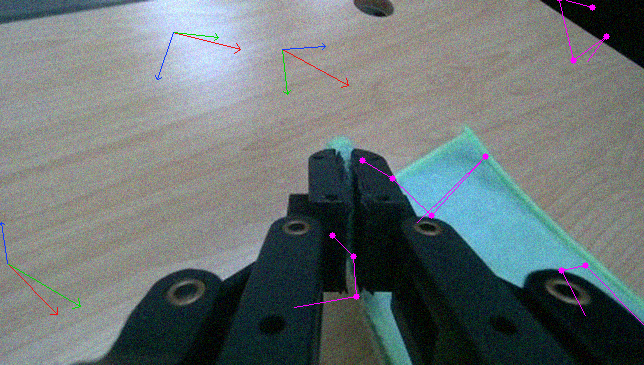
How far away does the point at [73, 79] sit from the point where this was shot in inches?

Approximately 10.2 inches

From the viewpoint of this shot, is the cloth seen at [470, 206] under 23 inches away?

Yes

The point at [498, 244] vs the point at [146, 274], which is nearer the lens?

The point at [146, 274]

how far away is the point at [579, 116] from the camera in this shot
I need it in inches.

Approximately 13.0 inches

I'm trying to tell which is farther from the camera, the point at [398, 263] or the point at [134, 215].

The point at [134, 215]

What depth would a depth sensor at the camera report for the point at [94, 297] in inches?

Approximately 7.1 inches

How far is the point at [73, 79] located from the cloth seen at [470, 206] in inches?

Approximately 12.8 inches

